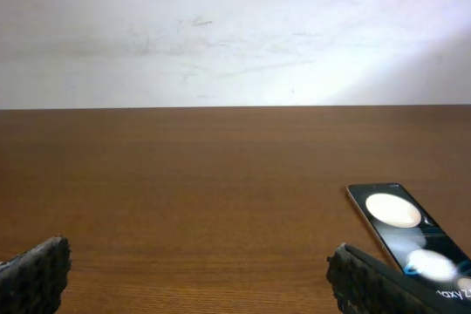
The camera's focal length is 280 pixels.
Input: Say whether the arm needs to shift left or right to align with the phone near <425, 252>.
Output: From what I can see, right.
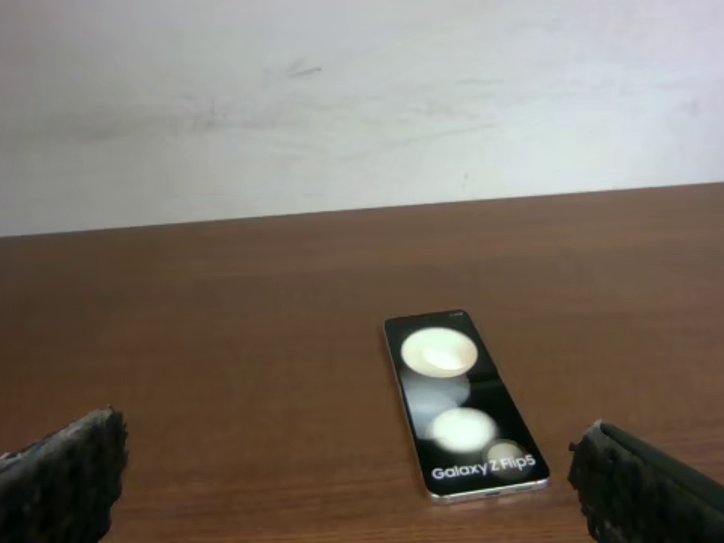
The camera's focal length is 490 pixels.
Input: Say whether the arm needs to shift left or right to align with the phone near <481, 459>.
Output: From what I can see, right.
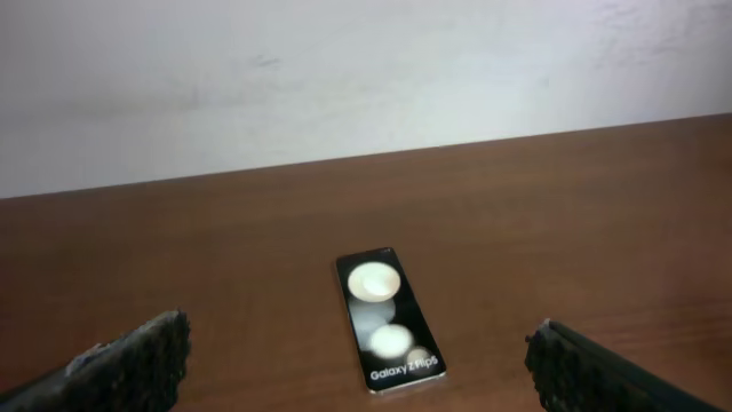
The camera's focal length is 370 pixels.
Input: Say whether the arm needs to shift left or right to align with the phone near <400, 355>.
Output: From what I can see, right.
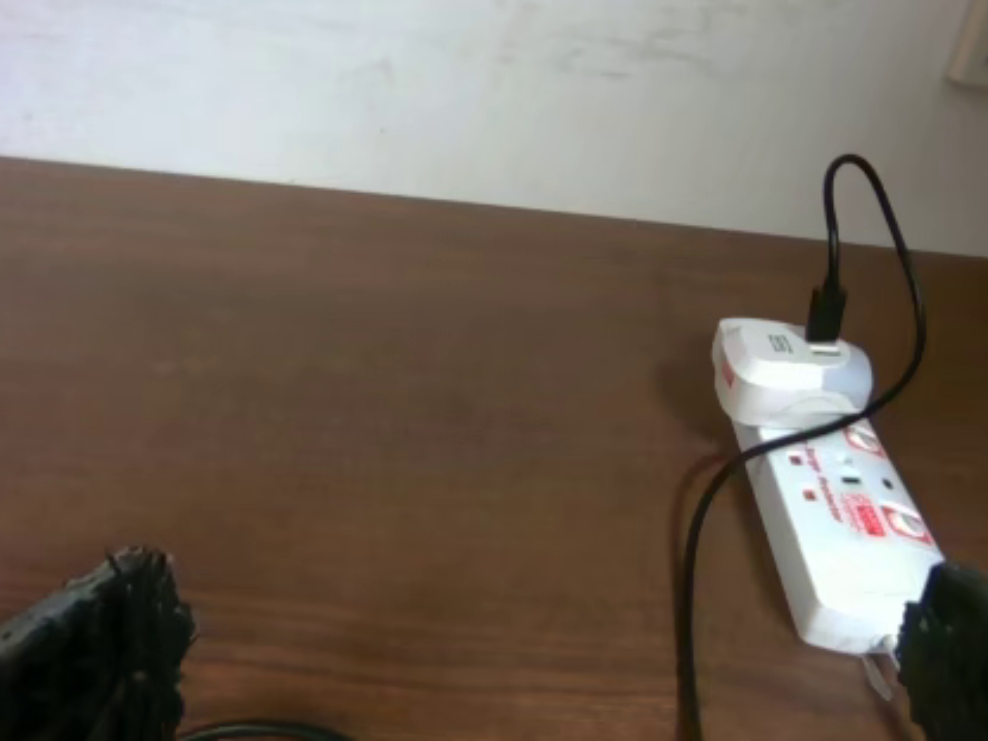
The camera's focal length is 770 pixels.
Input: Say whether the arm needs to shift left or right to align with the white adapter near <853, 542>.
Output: From what I can see, right.
